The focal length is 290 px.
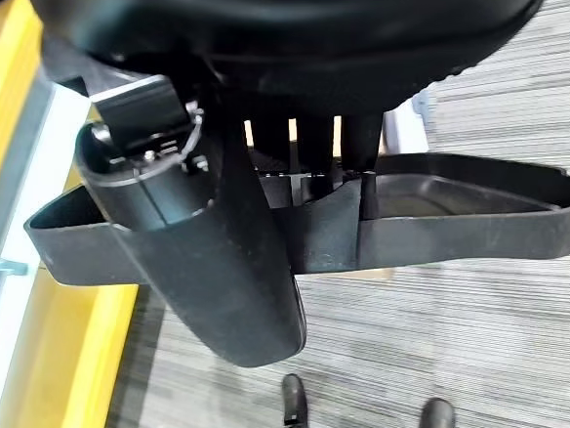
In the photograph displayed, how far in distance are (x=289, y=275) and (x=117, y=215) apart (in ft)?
0.140

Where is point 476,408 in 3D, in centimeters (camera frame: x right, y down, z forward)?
(37.5, 38.1, 55.6)

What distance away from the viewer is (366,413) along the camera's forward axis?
2.078ft

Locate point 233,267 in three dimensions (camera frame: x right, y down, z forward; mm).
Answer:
(-11, 11, 61)

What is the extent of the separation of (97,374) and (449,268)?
2.804 ft

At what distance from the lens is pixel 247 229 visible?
0.198ft

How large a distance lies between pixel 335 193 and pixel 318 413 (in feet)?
2.507

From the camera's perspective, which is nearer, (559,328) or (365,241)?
(365,241)

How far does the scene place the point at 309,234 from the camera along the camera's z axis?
3.34 inches

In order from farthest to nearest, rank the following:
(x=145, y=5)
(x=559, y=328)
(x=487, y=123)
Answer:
(x=487, y=123) > (x=559, y=328) > (x=145, y=5)

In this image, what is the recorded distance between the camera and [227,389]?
2.618 feet

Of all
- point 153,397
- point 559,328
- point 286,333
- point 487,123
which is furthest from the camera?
point 153,397

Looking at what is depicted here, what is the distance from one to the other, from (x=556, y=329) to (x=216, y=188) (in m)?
0.760

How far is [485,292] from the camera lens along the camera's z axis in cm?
61.6

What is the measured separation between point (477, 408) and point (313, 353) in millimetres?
351

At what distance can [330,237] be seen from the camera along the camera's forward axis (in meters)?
0.086

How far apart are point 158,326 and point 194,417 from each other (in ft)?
0.907

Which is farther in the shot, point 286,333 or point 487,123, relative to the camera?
point 487,123

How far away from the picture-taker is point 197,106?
0.051 meters

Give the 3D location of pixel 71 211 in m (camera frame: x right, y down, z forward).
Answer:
(-0.081, -0.001, 0.113)

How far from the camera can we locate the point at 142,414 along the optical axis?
883 mm

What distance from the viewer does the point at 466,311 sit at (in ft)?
2.033

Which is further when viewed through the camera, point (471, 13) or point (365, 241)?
point (365, 241)
